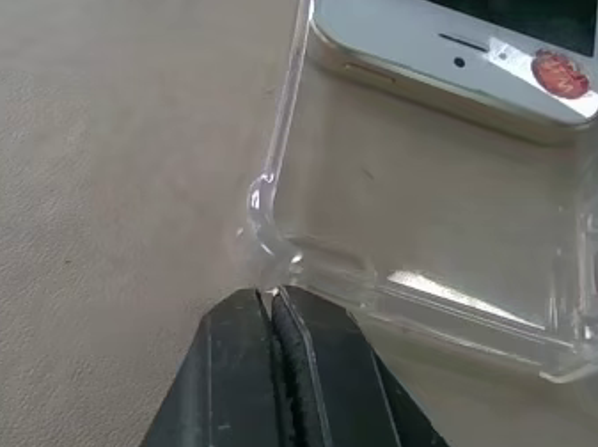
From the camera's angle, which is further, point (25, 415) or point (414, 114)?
point (414, 114)

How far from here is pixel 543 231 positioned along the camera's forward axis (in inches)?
4.84

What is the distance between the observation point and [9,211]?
10.1 cm

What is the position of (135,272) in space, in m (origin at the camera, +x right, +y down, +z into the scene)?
(-0.024, 0.007, 0.102)

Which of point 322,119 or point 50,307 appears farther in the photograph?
point 322,119

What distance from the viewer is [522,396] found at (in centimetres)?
10.7

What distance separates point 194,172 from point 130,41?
0.029 meters

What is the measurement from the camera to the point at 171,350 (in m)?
0.097

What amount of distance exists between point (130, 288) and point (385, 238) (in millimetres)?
41

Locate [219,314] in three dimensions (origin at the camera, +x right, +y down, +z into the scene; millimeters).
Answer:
(-10, 11, 84)

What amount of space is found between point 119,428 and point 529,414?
0.060 meters

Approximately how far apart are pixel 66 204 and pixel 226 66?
0.039 metres

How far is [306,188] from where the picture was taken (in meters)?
0.115

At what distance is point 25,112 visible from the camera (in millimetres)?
110

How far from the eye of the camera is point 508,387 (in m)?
0.107

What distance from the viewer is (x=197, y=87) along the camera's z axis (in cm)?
12.0

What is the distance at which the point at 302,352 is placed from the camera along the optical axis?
0.072m

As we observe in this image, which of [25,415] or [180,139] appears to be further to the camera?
[180,139]

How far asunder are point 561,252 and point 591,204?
0.040 feet

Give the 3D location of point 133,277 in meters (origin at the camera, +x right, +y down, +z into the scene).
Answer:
(-0.024, 0.008, 0.101)
